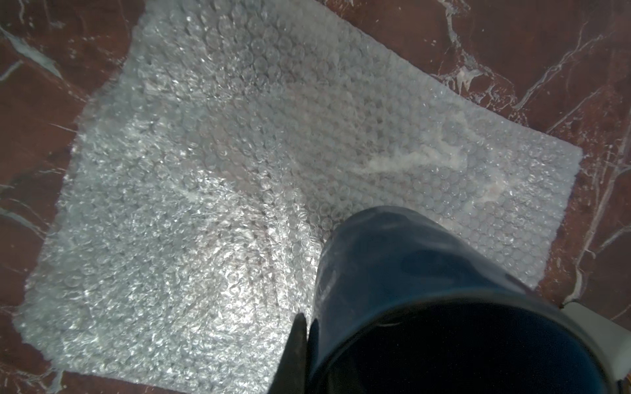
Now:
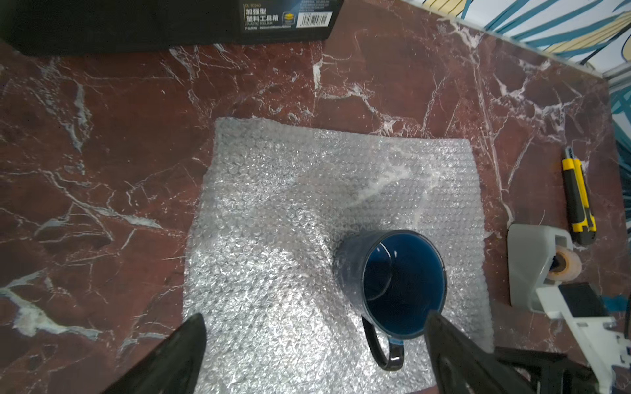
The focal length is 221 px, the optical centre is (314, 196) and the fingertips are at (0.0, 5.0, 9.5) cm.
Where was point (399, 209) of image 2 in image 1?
[422, 208]
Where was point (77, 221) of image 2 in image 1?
out of view
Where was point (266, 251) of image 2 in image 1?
[200, 175]
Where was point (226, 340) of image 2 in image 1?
[111, 265]
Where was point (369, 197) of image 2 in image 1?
[385, 171]
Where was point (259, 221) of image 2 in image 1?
[204, 128]
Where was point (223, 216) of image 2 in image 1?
[146, 93]
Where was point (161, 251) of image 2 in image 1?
[53, 113]
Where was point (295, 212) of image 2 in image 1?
[265, 139]
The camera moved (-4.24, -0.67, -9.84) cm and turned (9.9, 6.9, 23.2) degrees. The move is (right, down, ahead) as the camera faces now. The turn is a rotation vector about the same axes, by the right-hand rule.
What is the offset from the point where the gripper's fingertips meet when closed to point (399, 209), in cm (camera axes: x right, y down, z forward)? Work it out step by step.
Same point in image 1: (422, 208)
Lens distortion: small
With the camera's turn undone = (422, 208) rotated by (-9.9, -6.9, -23.2) degrees = (396, 207)
Shift in x = 396 - 399 = -3 px, too small to triangulate
Estimated depth ~ 30.7 cm
Right of the camera = (x - centre x) * depth / focal length = (399 - 314) * 30.7 / 221 = 11.8 cm
Down from the camera = (y - centre y) * depth / focal length = (209 - 196) * 30.7 / 221 = 1.8 cm
From the fingertips = (right, down, depth) - fingertips = (11.8, 1.8, 30.7) - (0.0, 5.0, 9.5) = (11.8, -3.2, 21.2) cm
Between the fingers? no
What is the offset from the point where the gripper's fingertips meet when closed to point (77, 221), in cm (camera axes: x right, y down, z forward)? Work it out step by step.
Same point in image 1: out of view, so can't triangulate
Estimated depth ~ 21.4 cm
Right of the camera = (x - centre x) * depth / focal length = (77 - 314) * 21.4 / 221 = -22.9 cm
Down from the camera = (y - centre y) * depth / focal length = (221 - 196) * 21.4 / 221 = 2.4 cm
From the fingertips = (right, down, depth) - fingertips = (-22.9, 2.4, 21.4) - (0.0, 5.0, 9.5) = (-22.9, -2.6, 11.9) cm
Between the fingers? no
